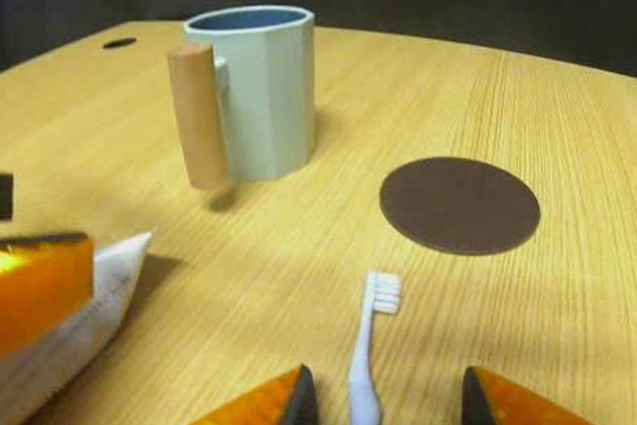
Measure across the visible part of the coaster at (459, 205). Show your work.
Actual span ≈ 8.7 cm
Opposite edges: (381, 206), (539, 206)
Span in pixels = 539 − 381 = 158 px
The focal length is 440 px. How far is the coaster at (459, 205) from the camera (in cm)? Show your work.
Depth = focal length × actual span ÷ span in pixels = 440 × 8.7 ÷ 158 = 24.2 cm
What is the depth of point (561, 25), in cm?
45.1
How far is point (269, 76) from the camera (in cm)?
20.5
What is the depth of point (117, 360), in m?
0.140
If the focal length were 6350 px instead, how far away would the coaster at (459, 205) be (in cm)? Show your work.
Depth = focal length × actual span ÷ span in pixels = 6350 × 8.7 ÷ 158 = 349.7 cm
